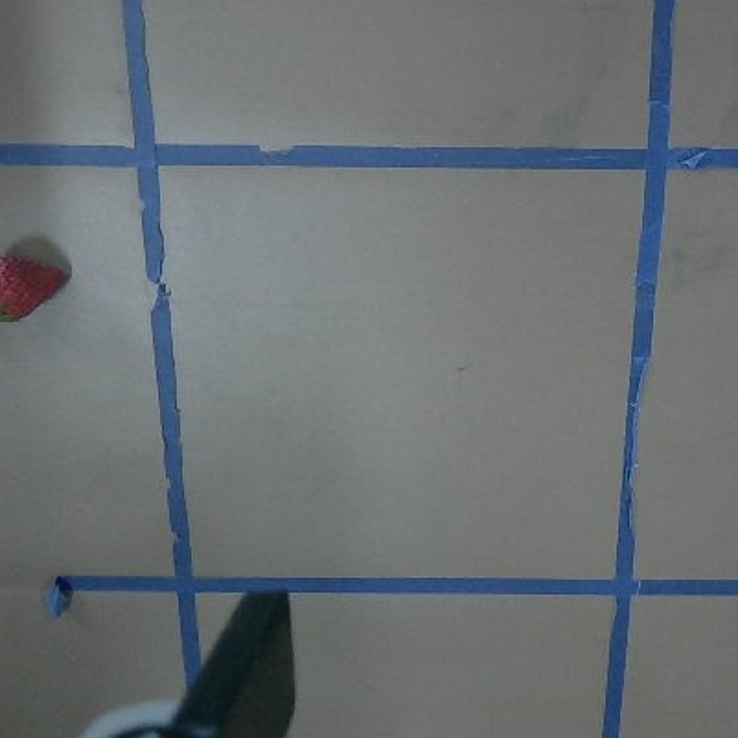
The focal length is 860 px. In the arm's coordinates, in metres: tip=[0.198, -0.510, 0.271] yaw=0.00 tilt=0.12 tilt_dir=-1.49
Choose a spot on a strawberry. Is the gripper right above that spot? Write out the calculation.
Strawberry: pixel (13, 286)
Going straight down, the gripper lands at: (504, 295)
Offset right in the image ~ -0.228 m
Offset up in the image ~ 0.017 m
Image right, in the arm's axes = (cos(yaw), sin(yaw)) = (cos(0.00), sin(0.00)) = (1.000, 0.000)
Image up, in the arm's axes = (-sin(yaw), cos(yaw)) = (0.000, 1.000)
Move = offset right * image right + offset up * image up = -0.228 * (1.000, 0.000) + 0.017 * (0.000, 1.000) = (-0.228, 0.017) m
Goal = tip + move = (0.198, -0.510) + (-0.228, 0.017) = (-0.030, -0.493) m
Distance to move = sqrt((-0.228)**2 + 0.017**2) = 0.229 m
Lined up (within 0.02 m)? 0.229 >= 0.02, so no
